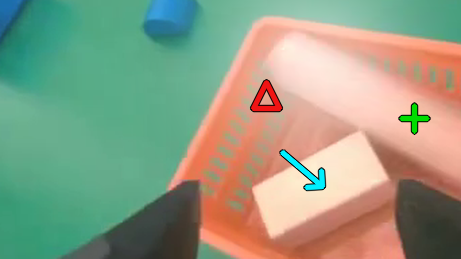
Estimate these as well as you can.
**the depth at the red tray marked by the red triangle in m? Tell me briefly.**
Estimated at 0.230 m.

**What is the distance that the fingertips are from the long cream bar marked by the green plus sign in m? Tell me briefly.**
About 0.104 m from the long cream bar marked by the green plus sign.

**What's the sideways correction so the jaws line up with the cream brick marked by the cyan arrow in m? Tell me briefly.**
Approximately 0.020 m right.

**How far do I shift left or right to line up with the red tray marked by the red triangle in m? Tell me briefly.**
I'd say 0.004 m left.

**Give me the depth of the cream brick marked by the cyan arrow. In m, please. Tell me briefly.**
Depth: 0.195 m.

